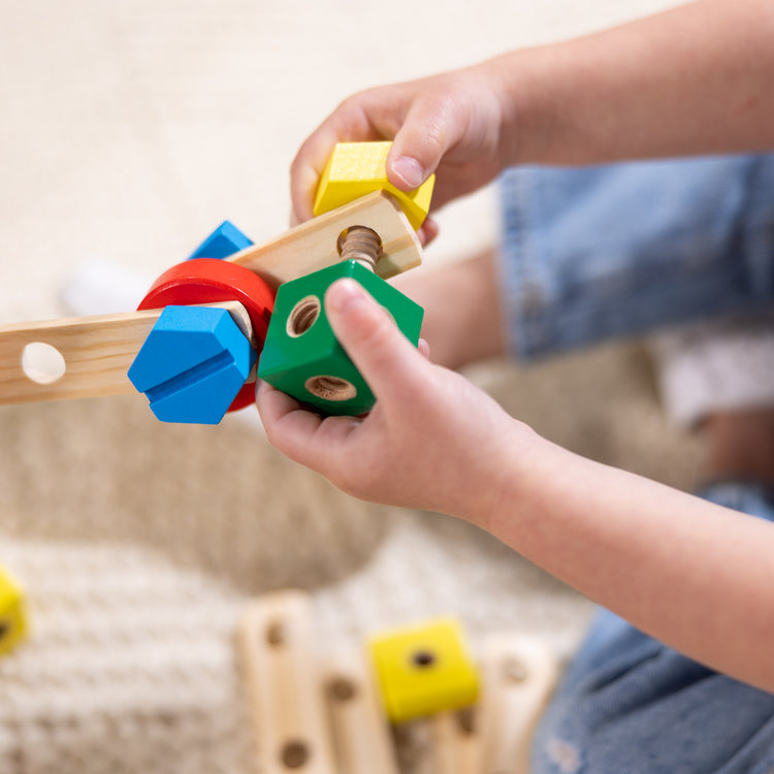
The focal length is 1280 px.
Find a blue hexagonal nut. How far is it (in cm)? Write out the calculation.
Pixel: (193, 364)
Edges: (156, 416), (229, 314)
Apparent span = √((229 - 156)² + (416 - 314)²) = 125 px
Physical span ≈ 3.4 cm
Depth = focal length × physical span / apparent span = 1280 × 3.4 / 125 = 34.8 cm
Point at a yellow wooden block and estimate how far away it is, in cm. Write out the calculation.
Pixel: (366, 180)
Edges: (325, 169), (430, 197)
Apparent span = √((430 - 325)² + (197 - 169)²) = 109 px
Physical span ≈ 3.2 cm
Depth = focal length × physical span / apparent span = 1280 × 3.2 / 109 = 37.6 cm
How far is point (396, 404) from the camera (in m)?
0.33
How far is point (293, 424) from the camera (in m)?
0.35
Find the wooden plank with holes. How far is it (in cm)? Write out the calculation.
Pixel: (327, 243)
Edges: (228, 259), (410, 226)
Apparent span = √((410 - 228)² + (259 - 226)²) = 185 px
Physical span ≈ 5.3 cm
Depth = focal length × physical span / apparent span = 1280 × 5.3 / 185 = 36.7 cm
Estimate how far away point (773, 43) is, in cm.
42.8
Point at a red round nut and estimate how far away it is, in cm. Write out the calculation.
Pixel: (216, 291)
Edges: (172, 266), (265, 334)
Apparent span = √((265 - 172)² + (334 - 266)²) = 115 px
Physical span ≈ 3.3 cm
Depth = focal length × physical span / apparent span = 1280 × 3.3 / 115 = 36.7 cm
